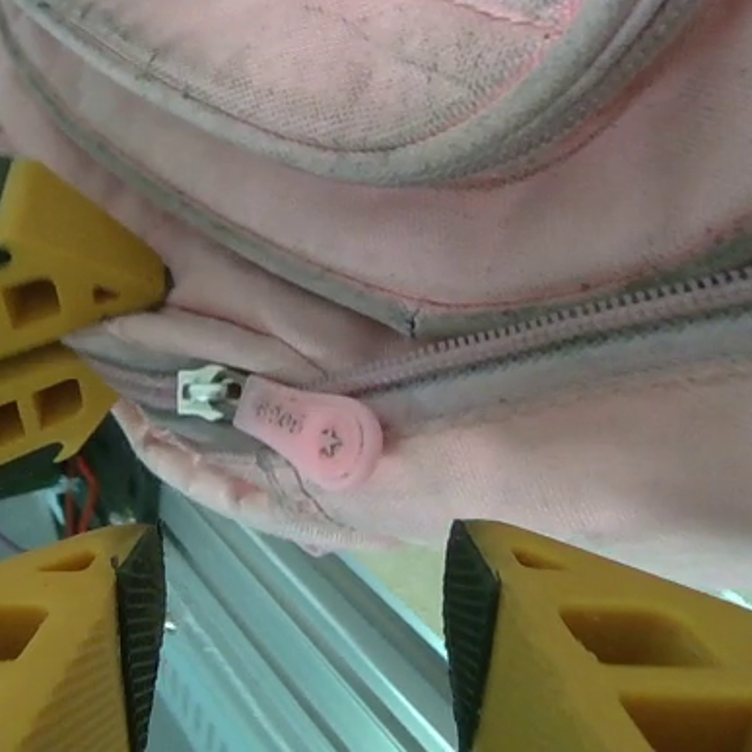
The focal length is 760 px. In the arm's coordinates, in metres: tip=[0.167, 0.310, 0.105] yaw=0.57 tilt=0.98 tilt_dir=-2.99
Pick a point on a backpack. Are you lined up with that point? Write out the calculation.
Backpack: at (510, 135)
Spot straight below the gripper: (506, 502)
Gap right in the image ≈ 0.004 m
Gap up in the image ≈ 0.054 m
Image right, in the arm's axes = (cos(yaw), sin(yaw)) = (cos(0.57), sin(0.57)) = (0.842, 0.540)
Image up, in the arm's axes = (-sin(yaw), cos(yaw)) = (-0.540, 0.842)
Move = gap right * image right + gap up * image up = 0.004 * (0.842, 0.540) + 0.054 * (-0.540, 0.842) = (-0.026, 0.048) m
New position = tip + move = (0.167, 0.310) + (-0.026, 0.048) = (0.141, 0.358) m
Distance to move = sqrt((-0.026)^2 + 0.048^2) = 0.055 m
Lined up (within 0.02 m)? 0.055 >= 0.02, so no
